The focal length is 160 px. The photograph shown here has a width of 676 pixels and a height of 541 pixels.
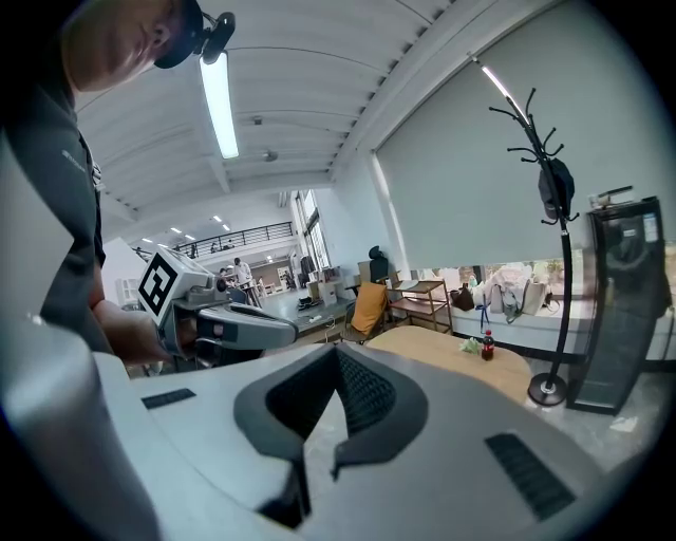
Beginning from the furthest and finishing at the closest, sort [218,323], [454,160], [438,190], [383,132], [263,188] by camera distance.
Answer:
[263,188] > [383,132] > [438,190] > [454,160] > [218,323]

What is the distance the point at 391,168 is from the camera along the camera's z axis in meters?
1.945

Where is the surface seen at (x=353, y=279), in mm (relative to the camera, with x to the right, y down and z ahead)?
(281, 281, 3125)

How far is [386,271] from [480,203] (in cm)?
128.3

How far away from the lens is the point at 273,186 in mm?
2520

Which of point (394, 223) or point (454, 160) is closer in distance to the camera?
point (454, 160)

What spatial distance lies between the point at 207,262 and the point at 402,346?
15.189 ft

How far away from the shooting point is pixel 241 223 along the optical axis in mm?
3633

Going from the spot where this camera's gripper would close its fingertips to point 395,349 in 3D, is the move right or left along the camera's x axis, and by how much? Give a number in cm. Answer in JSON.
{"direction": "right", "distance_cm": 38.6}

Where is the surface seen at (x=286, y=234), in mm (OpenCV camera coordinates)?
(-1430, -854, 4178)

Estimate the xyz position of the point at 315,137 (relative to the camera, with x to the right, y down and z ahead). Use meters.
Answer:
(-0.351, -1.876, 1.960)

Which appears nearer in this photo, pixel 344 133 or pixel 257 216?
pixel 344 133

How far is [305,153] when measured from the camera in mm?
2264

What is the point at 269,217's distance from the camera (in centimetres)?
395.7

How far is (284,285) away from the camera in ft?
13.354

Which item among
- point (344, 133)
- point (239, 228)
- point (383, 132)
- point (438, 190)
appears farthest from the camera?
point (239, 228)

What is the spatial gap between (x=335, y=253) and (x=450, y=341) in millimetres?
3209

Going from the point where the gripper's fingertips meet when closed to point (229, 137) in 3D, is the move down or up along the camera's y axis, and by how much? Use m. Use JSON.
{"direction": "up", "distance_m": 1.319}

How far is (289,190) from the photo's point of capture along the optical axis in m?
2.767

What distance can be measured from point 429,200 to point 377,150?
3.820 feet

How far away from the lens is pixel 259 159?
2004 mm

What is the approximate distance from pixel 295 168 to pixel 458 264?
2943 mm

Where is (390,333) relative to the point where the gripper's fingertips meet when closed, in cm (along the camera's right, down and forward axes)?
(41.9, 49.7, 108.5)

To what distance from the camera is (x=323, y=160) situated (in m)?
2.580

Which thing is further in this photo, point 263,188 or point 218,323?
point 263,188

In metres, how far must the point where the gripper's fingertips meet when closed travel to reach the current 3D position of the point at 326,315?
2.763

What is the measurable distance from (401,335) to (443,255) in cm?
109.1
